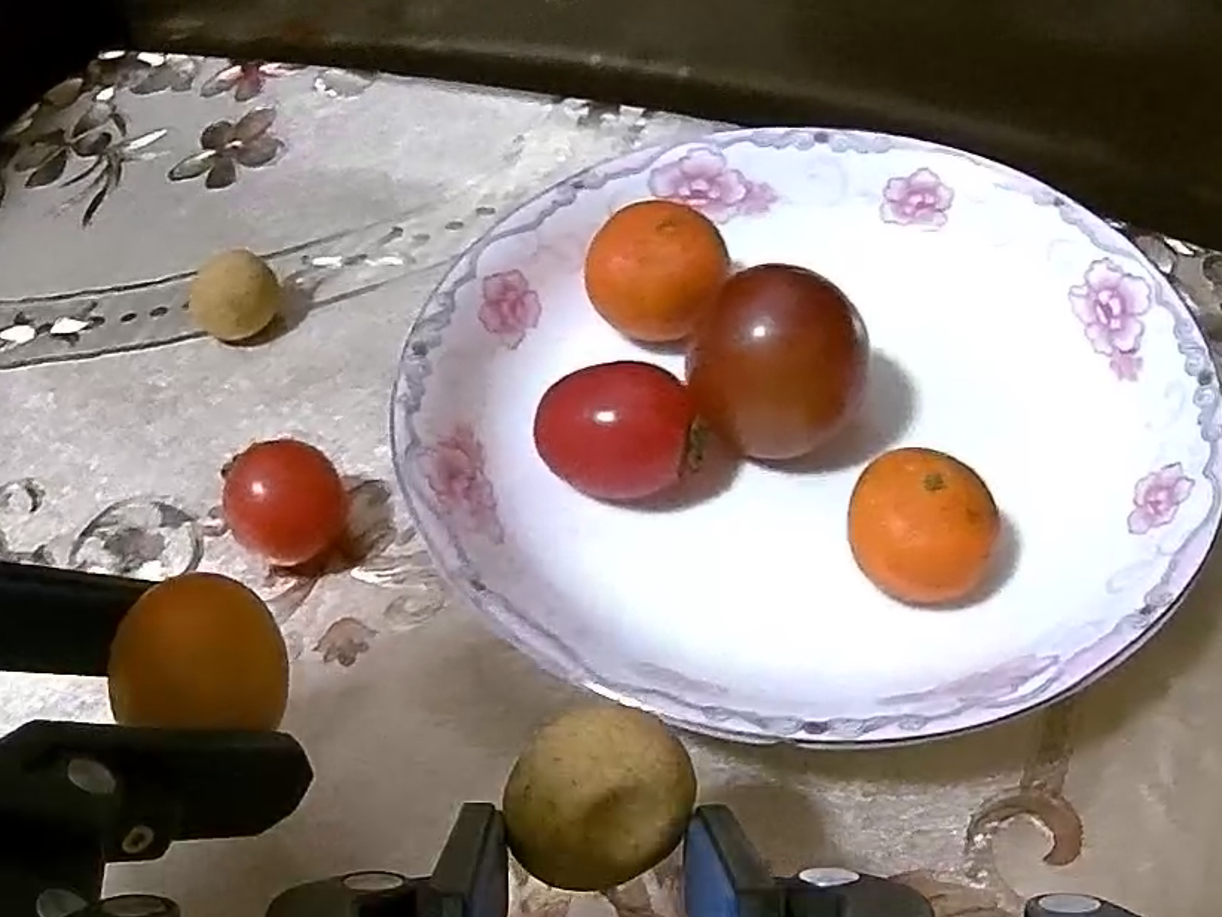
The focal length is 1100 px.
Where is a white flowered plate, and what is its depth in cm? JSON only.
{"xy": [1035, 347], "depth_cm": 25.3}
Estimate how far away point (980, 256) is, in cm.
26.6
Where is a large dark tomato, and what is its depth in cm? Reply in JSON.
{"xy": [779, 352], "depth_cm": 22.2}
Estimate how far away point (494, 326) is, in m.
0.259
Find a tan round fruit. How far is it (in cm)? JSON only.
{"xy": [596, 803], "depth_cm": 13.7}
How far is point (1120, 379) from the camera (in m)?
0.235
